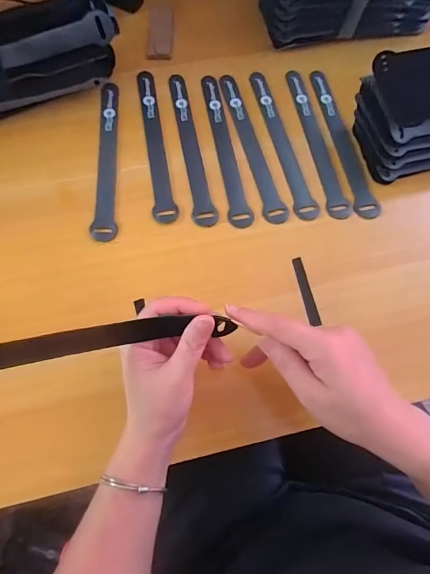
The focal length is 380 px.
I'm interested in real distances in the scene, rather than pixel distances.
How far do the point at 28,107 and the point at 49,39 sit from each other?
81 millimetres

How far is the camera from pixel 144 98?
1.495 feet

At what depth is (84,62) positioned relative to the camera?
40.4 cm

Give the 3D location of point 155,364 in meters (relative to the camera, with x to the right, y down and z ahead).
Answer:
(-0.044, 0.058, 0.281)

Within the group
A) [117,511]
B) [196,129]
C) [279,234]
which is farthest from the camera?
[196,129]

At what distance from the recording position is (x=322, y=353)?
25.9 cm

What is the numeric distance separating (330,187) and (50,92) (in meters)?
0.329

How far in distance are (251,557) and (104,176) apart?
0.384 m

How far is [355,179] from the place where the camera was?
42.5 centimetres

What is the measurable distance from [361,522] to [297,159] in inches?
14.54

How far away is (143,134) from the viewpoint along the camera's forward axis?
1.435 feet

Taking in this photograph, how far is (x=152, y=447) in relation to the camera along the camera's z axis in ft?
0.910

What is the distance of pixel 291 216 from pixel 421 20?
368 millimetres

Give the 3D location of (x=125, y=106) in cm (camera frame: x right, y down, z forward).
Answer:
(-10.7, -21.5, 45.1)

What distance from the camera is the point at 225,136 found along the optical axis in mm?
440

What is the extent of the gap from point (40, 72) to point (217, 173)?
212 millimetres

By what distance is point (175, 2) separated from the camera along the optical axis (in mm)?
524

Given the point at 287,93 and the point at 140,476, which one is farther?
the point at 287,93

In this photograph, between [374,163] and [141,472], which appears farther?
[374,163]

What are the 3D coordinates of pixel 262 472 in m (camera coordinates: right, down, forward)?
(0.050, 0.192, 0.391)

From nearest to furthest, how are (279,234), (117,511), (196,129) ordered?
(117,511) → (279,234) → (196,129)

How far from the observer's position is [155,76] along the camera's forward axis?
0.468 m
